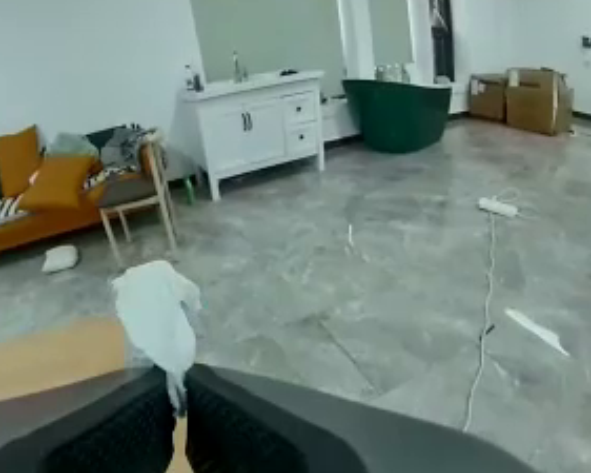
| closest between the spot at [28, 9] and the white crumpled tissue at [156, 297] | white crumpled tissue at [156, 297] |
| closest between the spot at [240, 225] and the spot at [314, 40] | spot at [240, 225] |
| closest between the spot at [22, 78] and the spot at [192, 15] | spot at [22, 78] |
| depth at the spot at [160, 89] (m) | 2.11 |
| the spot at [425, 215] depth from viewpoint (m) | 1.87 |
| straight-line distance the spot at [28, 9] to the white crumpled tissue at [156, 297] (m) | 2.68 |
